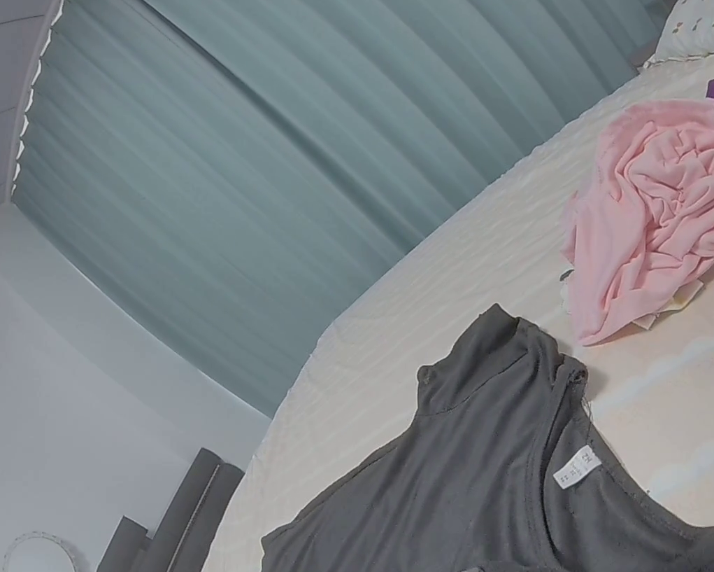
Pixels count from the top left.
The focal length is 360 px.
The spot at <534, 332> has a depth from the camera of 1 foot.
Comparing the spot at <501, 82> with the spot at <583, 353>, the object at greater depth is the spot at <501, 82>.
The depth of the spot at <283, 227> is 6 feet.
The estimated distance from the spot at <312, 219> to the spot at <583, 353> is 5 feet.
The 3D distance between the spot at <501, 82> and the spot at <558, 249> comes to 4 feet.
